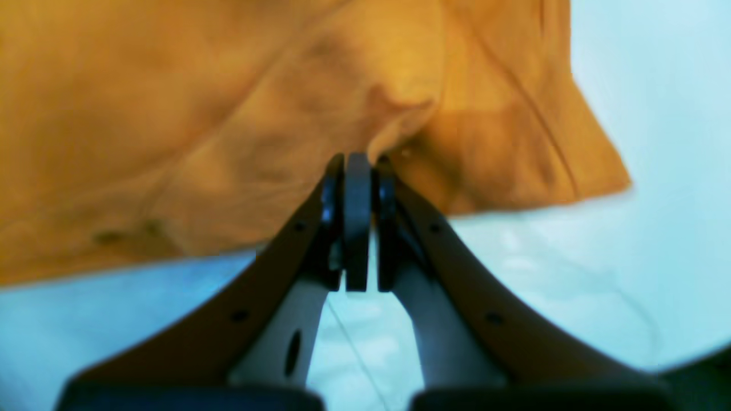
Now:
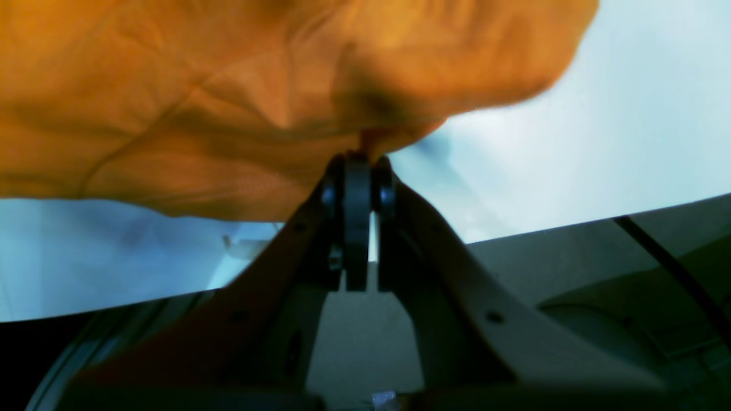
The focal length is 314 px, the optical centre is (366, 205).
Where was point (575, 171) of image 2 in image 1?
[636, 336]
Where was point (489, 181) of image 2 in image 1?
hidden
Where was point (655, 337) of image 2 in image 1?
out of view
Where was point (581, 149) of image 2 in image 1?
[637, 319]
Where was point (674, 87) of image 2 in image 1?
[715, 269]
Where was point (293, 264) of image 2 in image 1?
on the gripper
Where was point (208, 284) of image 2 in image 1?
out of view
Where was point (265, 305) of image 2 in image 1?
on the gripper
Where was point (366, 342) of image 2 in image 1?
out of view
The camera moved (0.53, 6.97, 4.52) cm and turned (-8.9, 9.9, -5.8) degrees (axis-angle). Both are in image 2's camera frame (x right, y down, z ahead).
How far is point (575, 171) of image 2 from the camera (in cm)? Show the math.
Match in image 1: (636, 336)
Lens distortion: small
Without the rotation = (636, 336) rotated by (8.9, -9.9, 5.8) degrees = (533, 290)
Disparity in y = 290 - 171 = 119 px
Pixels from centre = 290 - 205 = 85 px
Depth = (focal length * move down - pixels from centre * move ahead) / disparity = (314 * 6.97 - 85 * 4.52) / 119 = (2188.58 - 384.2) / 119 = 1804.38 / 119 = 15.2 cm
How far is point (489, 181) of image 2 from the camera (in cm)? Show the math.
Match in image 1: hidden, so can't triangulate
Estimated depth ≈ 15.0 cm
